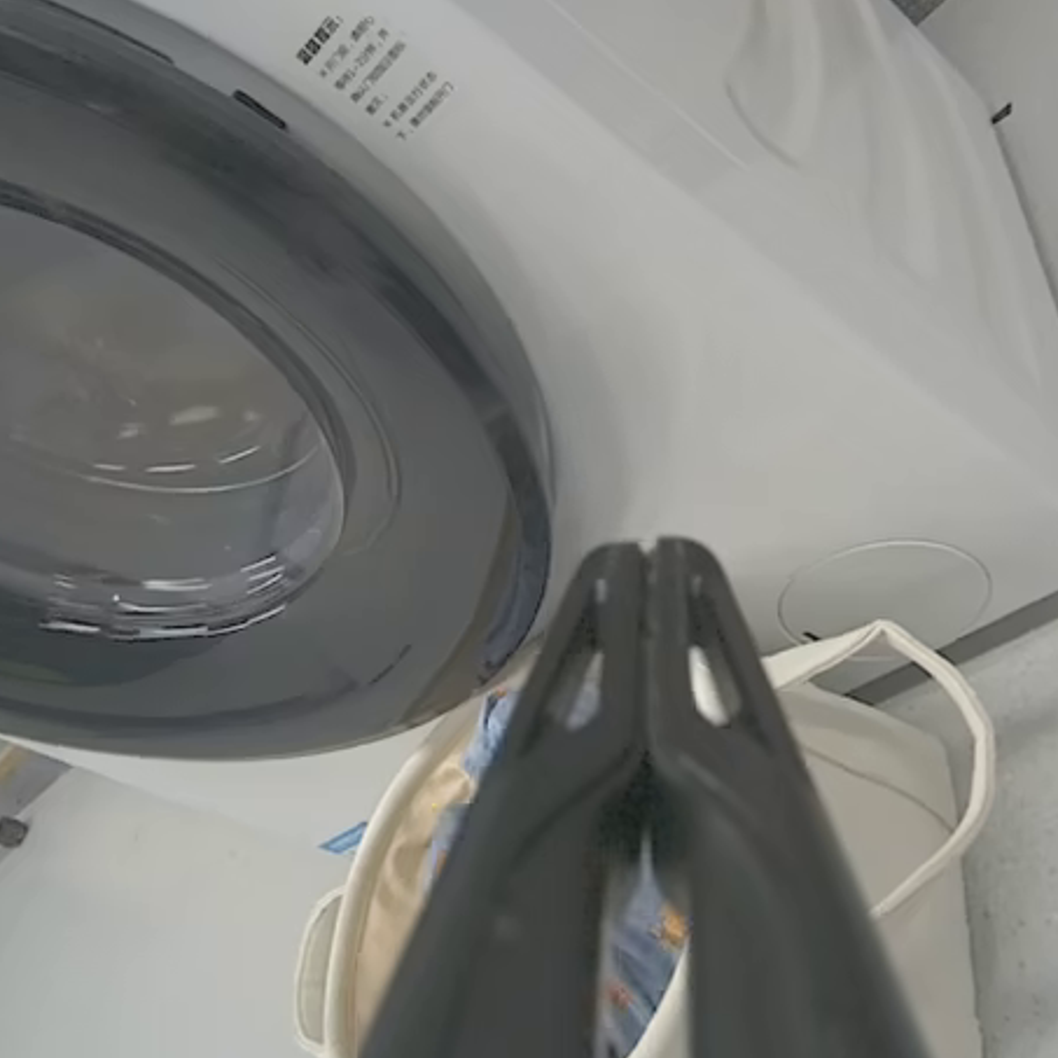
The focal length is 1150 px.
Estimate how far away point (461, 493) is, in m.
0.50
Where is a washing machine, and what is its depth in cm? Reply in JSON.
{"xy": [143, 173], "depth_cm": 38.2}
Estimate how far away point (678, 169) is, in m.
0.43
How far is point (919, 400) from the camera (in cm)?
49.8
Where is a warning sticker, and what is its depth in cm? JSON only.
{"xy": [360, 57], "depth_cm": 39.2}
